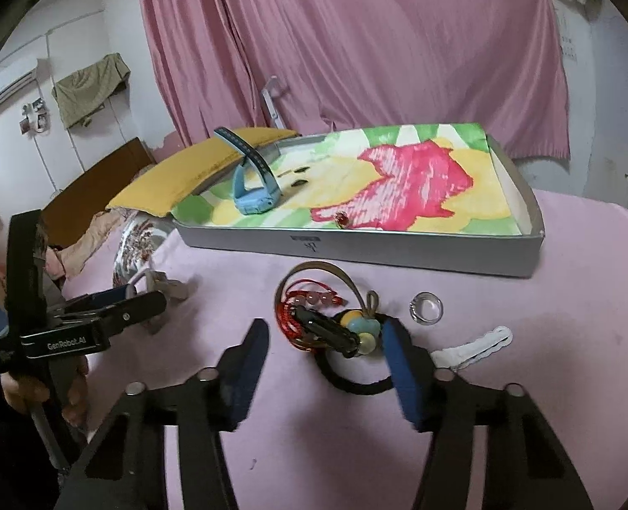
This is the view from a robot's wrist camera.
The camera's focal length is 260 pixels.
Question: Measure the straight-line distance from the spot at (x=285, y=158) to the spot at (x=435, y=146). (in cm) No need to be exact.
Answer: 24 cm

Question: The spot at (x=435, y=146) farther than the spot at (x=418, y=380) by in cm? No need to be exact.
Answer: 23 cm

Question: Which sits further from the lens, the spot at (x=395, y=304) or the spot at (x=285, y=158)?
Answer: the spot at (x=285, y=158)

